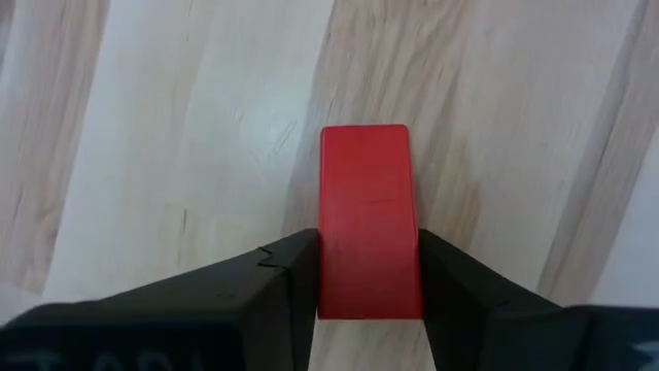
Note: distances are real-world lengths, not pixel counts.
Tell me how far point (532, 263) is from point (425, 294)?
0.131 ft

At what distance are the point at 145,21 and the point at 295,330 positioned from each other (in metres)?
0.121

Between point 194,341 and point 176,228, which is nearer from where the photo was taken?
point 194,341

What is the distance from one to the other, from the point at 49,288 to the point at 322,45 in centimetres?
14.5

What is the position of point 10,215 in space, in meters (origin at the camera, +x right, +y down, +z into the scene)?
(-0.134, 0.011, 0.137)

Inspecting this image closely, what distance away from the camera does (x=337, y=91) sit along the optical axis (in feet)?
0.361

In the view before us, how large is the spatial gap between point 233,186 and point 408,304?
0.071 m

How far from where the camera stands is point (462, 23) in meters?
0.102

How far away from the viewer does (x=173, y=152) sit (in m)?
0.122

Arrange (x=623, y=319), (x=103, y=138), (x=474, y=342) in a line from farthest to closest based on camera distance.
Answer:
(x=103, y=138) → (x=474, y=342) → (x=623, y=319)

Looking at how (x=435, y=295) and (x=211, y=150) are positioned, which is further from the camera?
(x=211, y=150)

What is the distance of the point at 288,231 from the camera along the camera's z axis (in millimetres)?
116

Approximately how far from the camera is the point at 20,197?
136 mm

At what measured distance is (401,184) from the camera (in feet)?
0.316

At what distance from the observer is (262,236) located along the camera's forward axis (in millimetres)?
117

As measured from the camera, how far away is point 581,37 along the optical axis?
9.6cm

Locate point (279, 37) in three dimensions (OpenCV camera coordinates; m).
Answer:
(-0.018, -0.051, 0.113)
